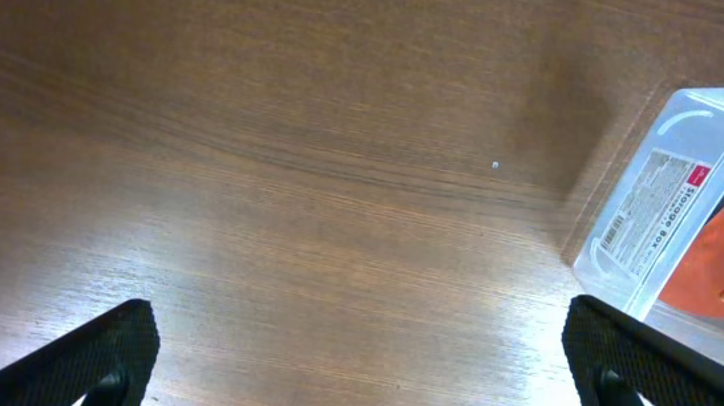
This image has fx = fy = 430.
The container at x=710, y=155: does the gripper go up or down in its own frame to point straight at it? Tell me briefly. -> You'd move down.
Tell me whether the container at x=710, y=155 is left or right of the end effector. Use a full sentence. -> Aligning the TCP with the container requires a shift to the right.
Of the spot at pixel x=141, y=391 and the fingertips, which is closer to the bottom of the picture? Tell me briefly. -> The spot at pixel x=141, y=391 is closer to the bottom edge than the fingertips.
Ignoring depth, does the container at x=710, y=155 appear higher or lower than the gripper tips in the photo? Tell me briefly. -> The container at x=710, y=155 is higher in the photo.
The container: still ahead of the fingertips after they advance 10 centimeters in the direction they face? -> Yes
